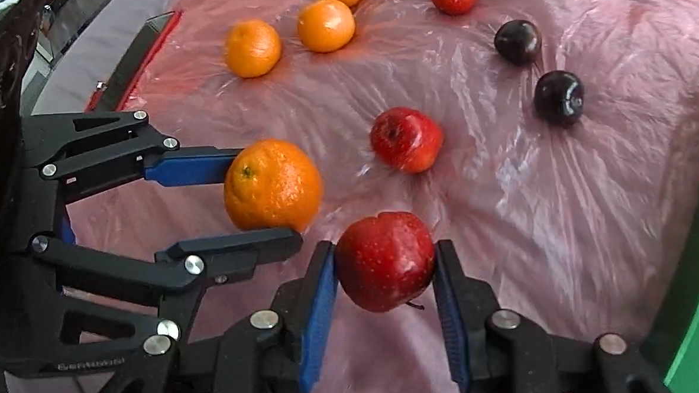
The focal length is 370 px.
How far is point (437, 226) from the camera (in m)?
0.17
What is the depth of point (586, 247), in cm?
14.3
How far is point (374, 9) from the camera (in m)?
0.26
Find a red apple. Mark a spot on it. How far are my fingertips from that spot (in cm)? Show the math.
Where the fingertips would meet: at (385, 257), depth: about 12.9 cm
Red apple: at (385, 261), depth: about 10.3 cm
Ahead = object depth - fingertip depth = 10.3 - 12.9 = -2.6 cm
Right of the fingertips: about 0.0 cm
Down from the fingertips: about -0.6 cm
Straight-line distance = sqrt(ahead^2 + right^2 + down^2) = sqrt((-2.6)^2 + 0.0^2 + (-0.6)^2) = 2.7 cm
